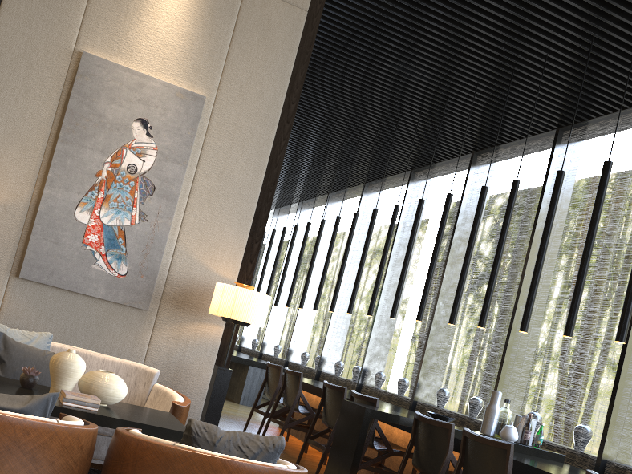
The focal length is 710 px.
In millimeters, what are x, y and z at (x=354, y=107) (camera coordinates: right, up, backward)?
(447, 1504, -8481)

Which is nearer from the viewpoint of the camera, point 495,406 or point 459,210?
point 495,406

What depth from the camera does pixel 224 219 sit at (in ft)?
16.1

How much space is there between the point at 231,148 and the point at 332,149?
5507 millimetres

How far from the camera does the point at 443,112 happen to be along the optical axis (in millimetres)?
7578

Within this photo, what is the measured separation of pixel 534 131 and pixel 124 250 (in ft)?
16.5

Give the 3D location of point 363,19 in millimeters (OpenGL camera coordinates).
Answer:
(406, 1869, -6367)

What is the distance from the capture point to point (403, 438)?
6.28m

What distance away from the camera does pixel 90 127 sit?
4573 mm

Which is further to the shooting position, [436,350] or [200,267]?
[436,350]

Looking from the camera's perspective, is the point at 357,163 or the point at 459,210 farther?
the point at 357,163

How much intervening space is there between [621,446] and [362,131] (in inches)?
197

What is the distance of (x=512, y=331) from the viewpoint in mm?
7321

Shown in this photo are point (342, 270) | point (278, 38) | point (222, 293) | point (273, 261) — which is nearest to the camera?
point (222, 293)

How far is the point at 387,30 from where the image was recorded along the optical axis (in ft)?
21.2

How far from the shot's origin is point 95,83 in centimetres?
461

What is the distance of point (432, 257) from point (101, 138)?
3.45 meters

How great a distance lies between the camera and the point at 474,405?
7656 millimetres

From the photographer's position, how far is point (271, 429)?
8.55m

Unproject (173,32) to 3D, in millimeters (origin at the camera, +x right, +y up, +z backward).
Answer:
(-957, 1365, -4859)

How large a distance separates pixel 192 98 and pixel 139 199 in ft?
2.55

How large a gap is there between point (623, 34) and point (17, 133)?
446 centimetres

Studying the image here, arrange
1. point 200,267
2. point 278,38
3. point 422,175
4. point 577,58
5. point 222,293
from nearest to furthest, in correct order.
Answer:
point 222,293 < point 200,267 < point 278,38 < point 577,58 < point 422,175
